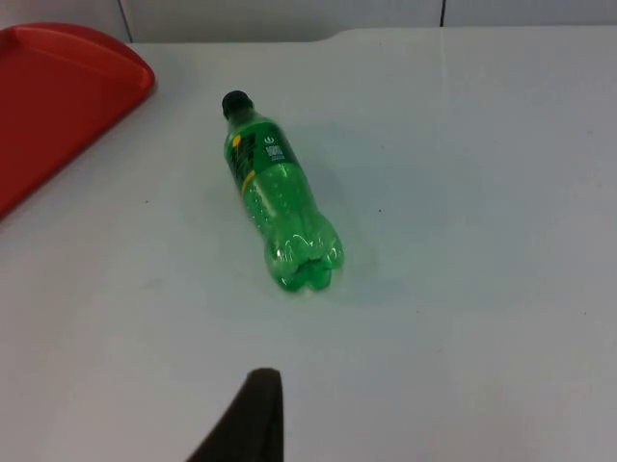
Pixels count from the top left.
farther from viewpoint the spot at pixel (149,372) vs the spot at pixel (96,220):
The spot at pixel (96,220).
farther from viewpoint the spot at pixel (459,390) vs the spot at pixel (215,294):
The spot at pixel (215,294).
farther from viewpoint the spot at pixel (271,249) vs the spot at pixel (453,192):
The spot at pixel (453,192).
